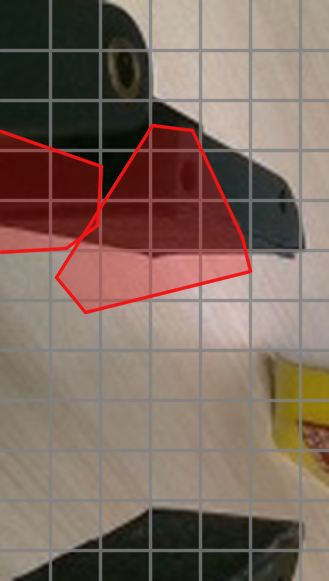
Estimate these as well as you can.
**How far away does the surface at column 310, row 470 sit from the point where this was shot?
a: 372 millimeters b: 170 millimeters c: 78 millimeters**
b

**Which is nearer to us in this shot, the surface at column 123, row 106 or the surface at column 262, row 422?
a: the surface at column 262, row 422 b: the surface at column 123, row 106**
b

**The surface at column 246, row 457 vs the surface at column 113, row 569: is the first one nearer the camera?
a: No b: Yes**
a

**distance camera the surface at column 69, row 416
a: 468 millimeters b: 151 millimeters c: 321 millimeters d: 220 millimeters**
b

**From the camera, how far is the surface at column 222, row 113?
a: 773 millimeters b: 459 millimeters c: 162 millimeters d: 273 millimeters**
c

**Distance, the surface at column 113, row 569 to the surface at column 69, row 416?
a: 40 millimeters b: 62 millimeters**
b

